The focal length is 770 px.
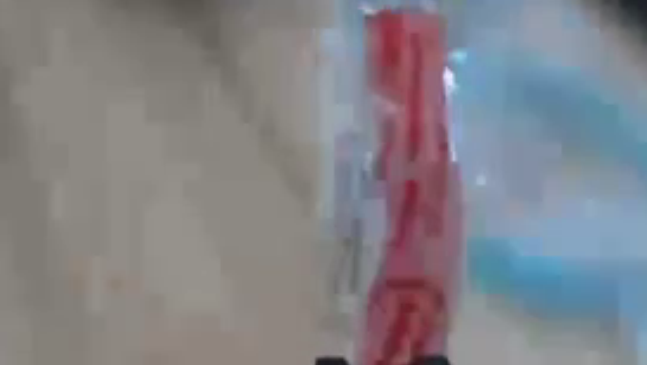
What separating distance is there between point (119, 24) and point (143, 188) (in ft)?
0.43

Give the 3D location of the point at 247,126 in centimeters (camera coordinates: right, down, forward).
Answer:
(-3.7, -2.7, 38.3)

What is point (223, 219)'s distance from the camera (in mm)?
328

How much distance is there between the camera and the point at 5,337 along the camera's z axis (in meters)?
0.26

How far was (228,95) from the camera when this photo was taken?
0.40 metres

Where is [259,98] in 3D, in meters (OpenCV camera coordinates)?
(-0.033, -0.043, 0.405)

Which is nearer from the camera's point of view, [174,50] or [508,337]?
[508,337]

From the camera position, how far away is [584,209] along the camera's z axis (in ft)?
1.30

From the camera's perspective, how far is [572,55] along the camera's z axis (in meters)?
0.50

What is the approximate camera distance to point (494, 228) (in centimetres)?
36.6

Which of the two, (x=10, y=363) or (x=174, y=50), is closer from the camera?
(x=10, y=363)

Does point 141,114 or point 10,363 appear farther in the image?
point 141,114

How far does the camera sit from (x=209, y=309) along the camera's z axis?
289 mm

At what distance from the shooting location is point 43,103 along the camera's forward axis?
14.09 inches

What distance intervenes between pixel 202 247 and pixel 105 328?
0.188 feet

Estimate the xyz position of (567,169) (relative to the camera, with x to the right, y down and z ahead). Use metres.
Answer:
(0.131, -0.006, 0.421)

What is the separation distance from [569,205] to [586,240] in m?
0.03

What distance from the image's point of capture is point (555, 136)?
17.41 inches

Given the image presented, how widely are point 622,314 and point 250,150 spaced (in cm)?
18.5

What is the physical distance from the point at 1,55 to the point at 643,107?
36.7cm

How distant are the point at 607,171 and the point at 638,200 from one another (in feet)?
0.08
